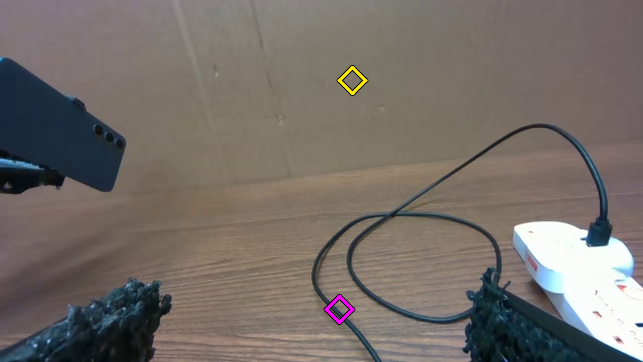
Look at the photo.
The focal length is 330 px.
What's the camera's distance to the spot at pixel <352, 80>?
approx. 57.5 centimetres
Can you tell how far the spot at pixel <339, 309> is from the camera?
approx. 33.4 centimetres
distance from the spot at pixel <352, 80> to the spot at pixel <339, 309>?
approx. 39.2 centimetres
